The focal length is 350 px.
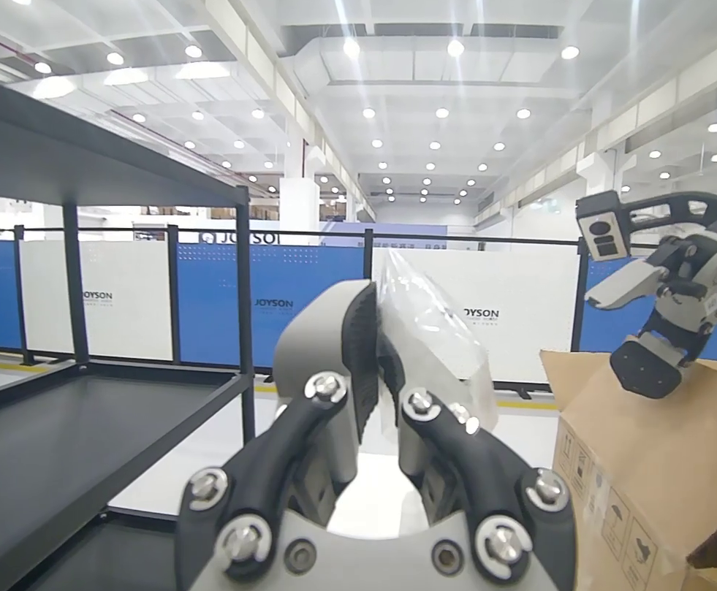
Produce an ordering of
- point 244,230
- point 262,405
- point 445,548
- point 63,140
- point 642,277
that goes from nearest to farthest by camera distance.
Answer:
point 445,548, point 642,277, point 63,140, point 244,230, point 262,405

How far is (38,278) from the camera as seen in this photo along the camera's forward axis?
9.164ft

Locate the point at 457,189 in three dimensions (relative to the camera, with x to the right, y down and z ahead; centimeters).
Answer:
(213.8, -227.9, 751.4)

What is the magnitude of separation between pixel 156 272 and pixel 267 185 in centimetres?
527.3

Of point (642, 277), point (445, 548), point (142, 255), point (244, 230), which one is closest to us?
point (445, 548)

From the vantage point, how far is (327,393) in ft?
0.265

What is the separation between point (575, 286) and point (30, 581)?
2.753 metres

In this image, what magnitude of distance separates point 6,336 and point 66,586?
131.57 inches

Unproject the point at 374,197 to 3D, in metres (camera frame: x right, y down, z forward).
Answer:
(0.361, -2.137, 7.717)

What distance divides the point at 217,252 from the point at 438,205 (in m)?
5.907

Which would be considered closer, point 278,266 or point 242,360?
point 242,360

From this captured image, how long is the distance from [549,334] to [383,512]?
90.25 inches

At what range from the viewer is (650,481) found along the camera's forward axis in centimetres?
23.6

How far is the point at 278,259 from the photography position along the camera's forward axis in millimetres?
2553

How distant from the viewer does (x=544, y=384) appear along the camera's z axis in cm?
238.9

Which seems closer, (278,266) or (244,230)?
(244,230)

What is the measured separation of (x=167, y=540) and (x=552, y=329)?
2.413 metres

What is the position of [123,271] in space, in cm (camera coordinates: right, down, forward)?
(-180.3, -18.5, 270.7)

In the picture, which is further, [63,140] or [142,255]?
[142,255]

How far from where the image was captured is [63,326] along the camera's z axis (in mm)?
2806

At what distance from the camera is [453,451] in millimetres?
70

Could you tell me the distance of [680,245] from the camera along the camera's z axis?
22.3 cm

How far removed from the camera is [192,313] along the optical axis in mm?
2667
